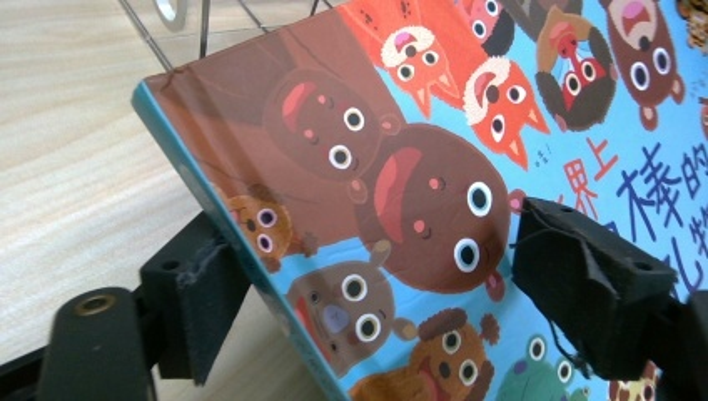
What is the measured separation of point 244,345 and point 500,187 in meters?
0.116

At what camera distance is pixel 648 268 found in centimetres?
6.2

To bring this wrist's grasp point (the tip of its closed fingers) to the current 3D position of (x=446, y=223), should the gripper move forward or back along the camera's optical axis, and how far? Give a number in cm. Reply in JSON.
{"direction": "back", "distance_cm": 2.3}

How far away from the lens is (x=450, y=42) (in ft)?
0.307

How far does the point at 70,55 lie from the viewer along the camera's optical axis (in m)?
0.190

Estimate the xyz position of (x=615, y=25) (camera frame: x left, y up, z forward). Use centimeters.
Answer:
(-9.4, 6.3, 12.9)

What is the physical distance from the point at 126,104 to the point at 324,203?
164 mm

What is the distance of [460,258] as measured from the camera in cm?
9.1

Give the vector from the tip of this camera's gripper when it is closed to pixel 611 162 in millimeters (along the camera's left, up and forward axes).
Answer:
(-74, 20, 3)

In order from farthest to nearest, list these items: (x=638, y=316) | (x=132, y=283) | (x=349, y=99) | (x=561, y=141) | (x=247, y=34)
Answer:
(x=247, y=34) > (x=132, y=283) > (x=561, y=141) > (x=349, y=99) > (x=638, y=316)

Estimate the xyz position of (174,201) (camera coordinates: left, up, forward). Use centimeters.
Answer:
(8.4, 0.0, 16.9)

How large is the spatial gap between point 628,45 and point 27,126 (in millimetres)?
252

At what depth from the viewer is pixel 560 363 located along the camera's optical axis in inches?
3.81

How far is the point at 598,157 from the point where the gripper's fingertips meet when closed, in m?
0.071

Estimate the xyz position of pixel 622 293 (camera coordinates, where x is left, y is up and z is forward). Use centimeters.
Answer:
(-4.6, -1.6, 6.2)

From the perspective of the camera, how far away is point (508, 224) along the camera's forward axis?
0.097 meters

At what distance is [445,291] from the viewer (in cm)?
9.0

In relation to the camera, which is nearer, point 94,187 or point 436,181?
point 436,181

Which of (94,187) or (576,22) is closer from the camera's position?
(576,22)

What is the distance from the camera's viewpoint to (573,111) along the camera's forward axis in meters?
0.111

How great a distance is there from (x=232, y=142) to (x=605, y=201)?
4.36 inches

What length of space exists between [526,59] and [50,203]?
7.35 inches

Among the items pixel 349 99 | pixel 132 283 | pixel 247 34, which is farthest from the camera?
pixel 247 34

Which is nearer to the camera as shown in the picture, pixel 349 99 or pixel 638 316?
pixel 638 316

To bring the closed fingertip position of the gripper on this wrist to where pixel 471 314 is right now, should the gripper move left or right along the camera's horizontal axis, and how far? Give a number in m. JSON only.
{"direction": "right", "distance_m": 0.020}

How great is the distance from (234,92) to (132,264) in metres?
0.111

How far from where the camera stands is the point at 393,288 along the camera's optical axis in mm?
84
